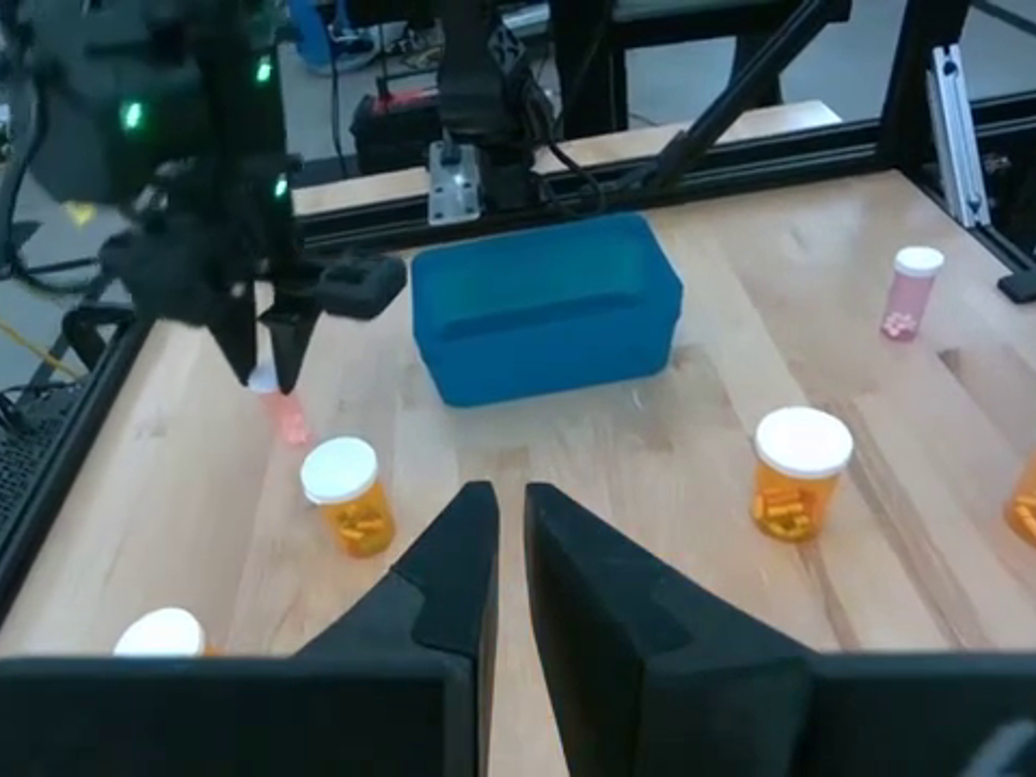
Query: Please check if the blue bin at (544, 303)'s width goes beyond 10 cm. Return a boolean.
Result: True
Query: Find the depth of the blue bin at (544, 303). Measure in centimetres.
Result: The estimated depth of the blue bin at (544, 303) from the camera is 46.9 cm.
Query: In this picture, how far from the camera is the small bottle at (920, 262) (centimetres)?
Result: The depth of the small bottle at (920, 262) is 45.1 cm.
